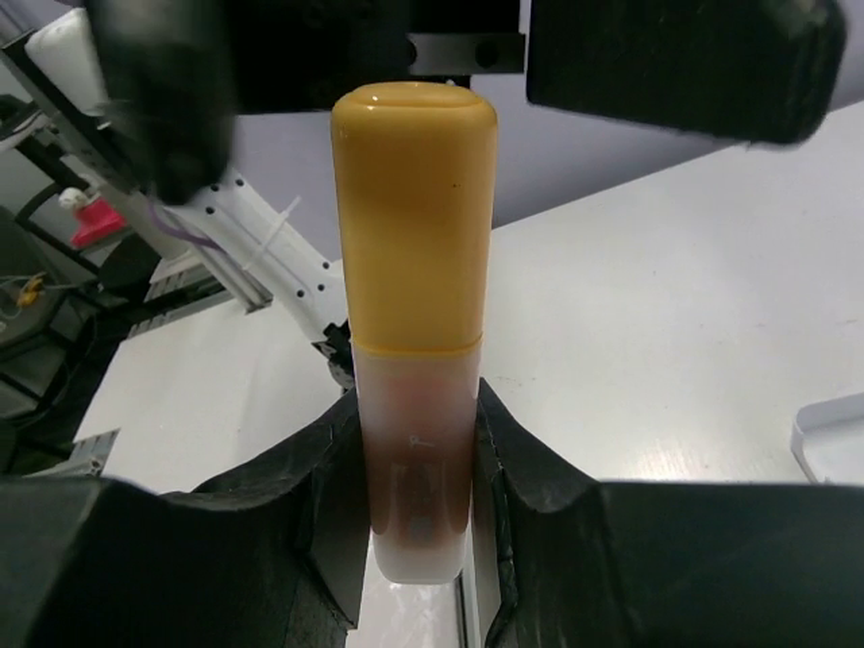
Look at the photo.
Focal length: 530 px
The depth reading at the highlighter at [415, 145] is 7.2 centimetres.
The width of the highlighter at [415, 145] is 2.2 centimetres.
